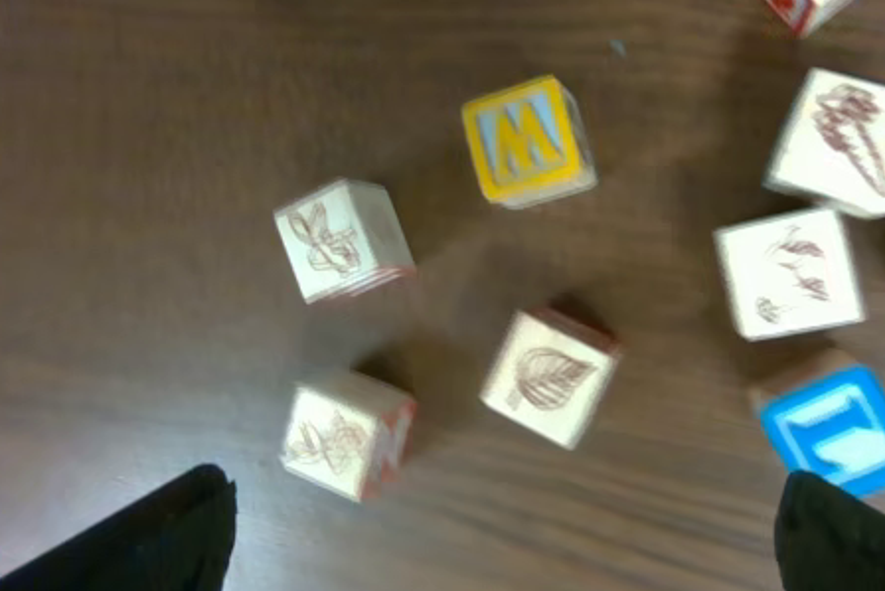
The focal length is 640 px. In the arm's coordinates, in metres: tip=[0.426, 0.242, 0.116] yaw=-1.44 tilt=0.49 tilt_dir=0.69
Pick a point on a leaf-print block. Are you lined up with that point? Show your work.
Leaf-print block: pixel (558, 356)
Going straight down, the gripper lands at: (593, 382)
Error right in the picture ≈ -0.010 m
Error up in the picture ≈ 0.006 m
Picture right, in the arm's axes = (cos(yaw), sin(yaw)) = (cos(-1.44), sin(-1.44)) = (0.130, -0.991)
Picture up, in the arm's axes = (-sin(yaw), cos(yaw)) = (0.991, 0.130)
Move = error right * picture right + error up * picture up = -0.010 * (0.130, -0.991) + 0.006 * (0.991, 0.130) = (0.005, 0.011) m
Target = tip + move = (0.426, 0.242) + (0.005, 0.011) = (0.431, 0.253) m
Distance to move = sqrt(0.005^2 + 0.011^2) = 0.012 m
Lined up (within 0.02 m)? 0.012 < 0.02, so yes
